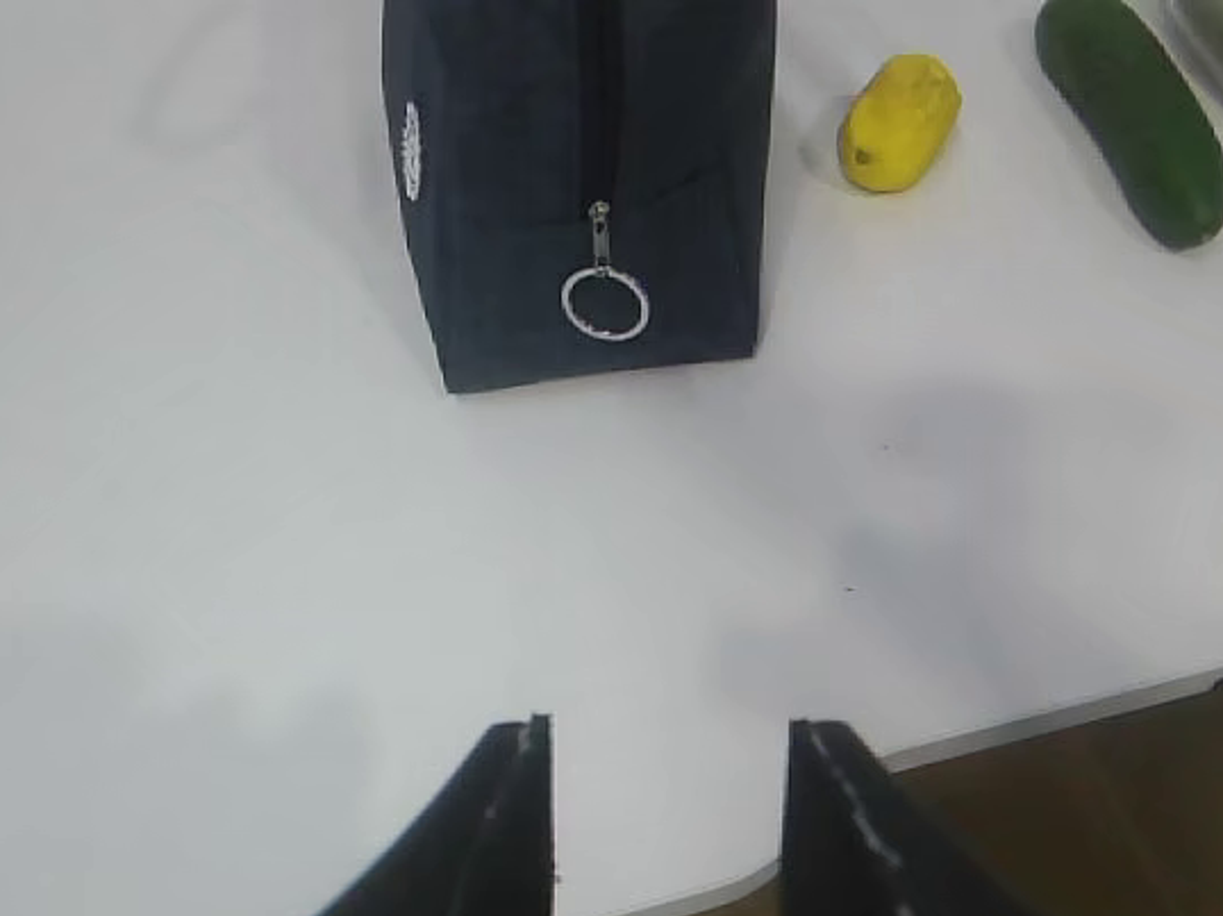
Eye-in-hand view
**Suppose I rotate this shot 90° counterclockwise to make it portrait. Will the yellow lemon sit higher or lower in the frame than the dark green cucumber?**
lower

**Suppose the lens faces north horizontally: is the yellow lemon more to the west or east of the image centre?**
east

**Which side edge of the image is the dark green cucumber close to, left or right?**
right

